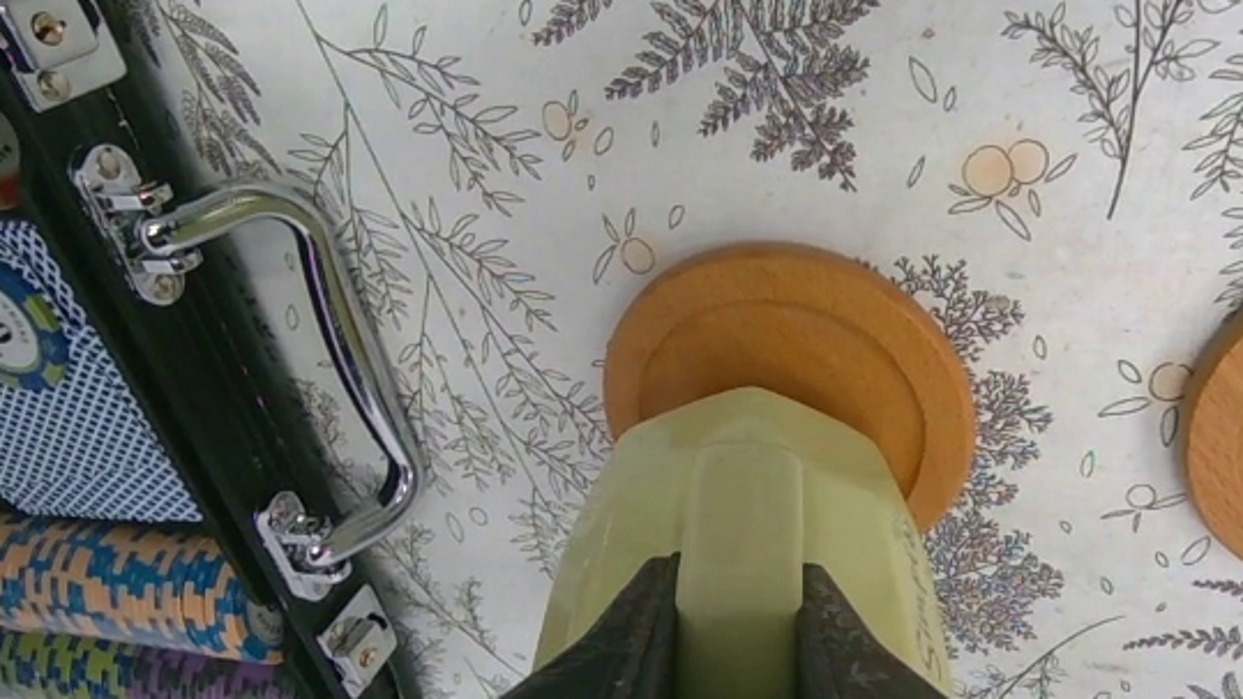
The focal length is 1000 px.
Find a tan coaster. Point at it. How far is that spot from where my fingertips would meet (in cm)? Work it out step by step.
Where the fingertips would meet: pixel (737, 583), depth: about 14.9 cm
Tan coaster: pixel (792, 349), depth: about 22.3 cm
Ahead = object depth - fingertip depth = 22.3 - 14.9 = 7.4 cm
Right of the fingertips: about 1.1 cm
Down from the fingertips: about -4.3 cm
Straight-line distance = sqrt(ahead^2 + right^2 + down^2) = sqrt(7.4^2 + 1.1^2 + (-4.3)^2) = 8.6 cm
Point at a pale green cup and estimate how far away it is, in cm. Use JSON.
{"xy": [750, 506], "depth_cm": 14.2}
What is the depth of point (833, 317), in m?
0.216
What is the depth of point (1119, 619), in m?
0.254
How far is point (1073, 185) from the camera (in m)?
0.191
